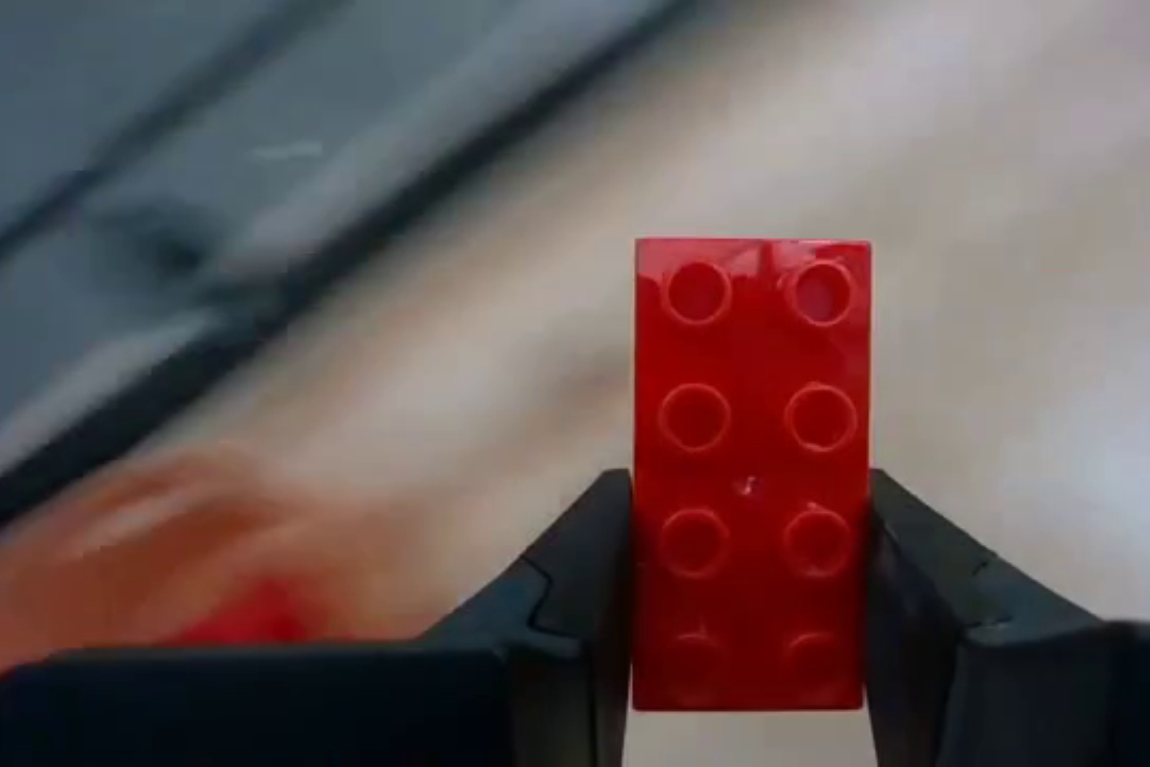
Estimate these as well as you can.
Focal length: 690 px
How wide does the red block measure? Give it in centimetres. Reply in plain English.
That'd be about 3.0 cm.
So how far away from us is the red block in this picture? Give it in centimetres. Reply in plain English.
Depth: 8.7 cm.
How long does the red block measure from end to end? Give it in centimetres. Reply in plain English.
close to 6.0 cm
